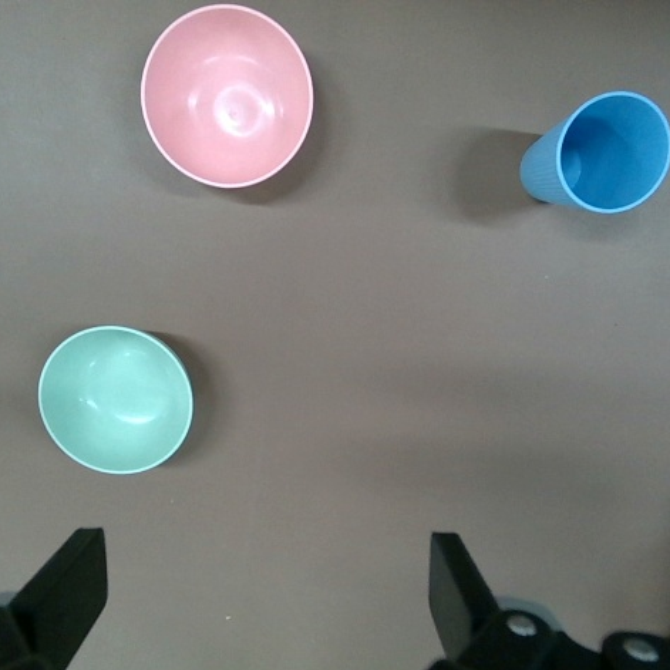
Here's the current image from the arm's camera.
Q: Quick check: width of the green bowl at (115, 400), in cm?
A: About 13.3 centimetres across.
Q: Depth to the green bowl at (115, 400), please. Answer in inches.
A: Close to 20.8 inches.
